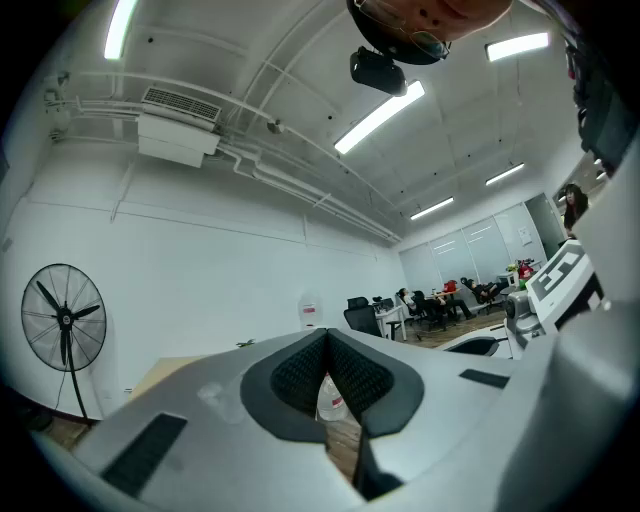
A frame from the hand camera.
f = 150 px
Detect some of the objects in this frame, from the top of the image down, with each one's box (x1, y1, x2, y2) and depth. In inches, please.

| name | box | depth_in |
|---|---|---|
| black office chair | [414, 290, 447, 332] | 106.5 |
| white desk | [376, 305, 407, 341] | 127.1 |
| black office chair | [344, 305, 401, 341] | 78.5 |

